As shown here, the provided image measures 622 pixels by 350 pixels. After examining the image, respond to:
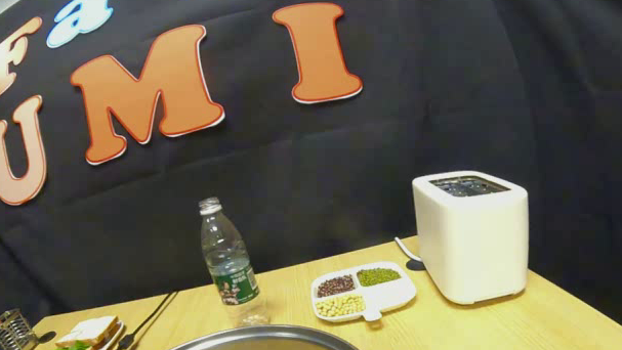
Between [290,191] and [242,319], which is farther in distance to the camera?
[290,191]

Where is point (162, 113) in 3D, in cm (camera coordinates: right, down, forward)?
(-33.1, -17.5, 68.4)

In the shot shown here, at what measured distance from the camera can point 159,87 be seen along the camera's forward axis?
679mm

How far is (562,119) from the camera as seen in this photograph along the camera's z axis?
673 millimetres

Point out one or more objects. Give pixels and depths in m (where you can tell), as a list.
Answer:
- white toaster (471, 235): 0.337 m
- clear water bottle (232, 264)

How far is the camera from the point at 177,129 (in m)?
0.692

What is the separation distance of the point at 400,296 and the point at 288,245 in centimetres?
37.3

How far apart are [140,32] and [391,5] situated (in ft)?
2.026

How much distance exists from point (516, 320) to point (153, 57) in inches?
34.72

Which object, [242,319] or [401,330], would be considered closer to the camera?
[401,330]

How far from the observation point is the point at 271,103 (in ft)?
2.348

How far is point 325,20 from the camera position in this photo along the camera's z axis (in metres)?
0.714

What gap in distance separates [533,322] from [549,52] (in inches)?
31.90

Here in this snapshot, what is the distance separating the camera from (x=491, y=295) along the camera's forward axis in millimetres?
337

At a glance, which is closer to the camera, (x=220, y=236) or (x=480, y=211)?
(x=480, y=211)

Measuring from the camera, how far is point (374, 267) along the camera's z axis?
0.520 meters

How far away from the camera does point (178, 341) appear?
418 mm

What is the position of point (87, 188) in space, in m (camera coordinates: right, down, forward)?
(-0.535, 0.004, 0.662)
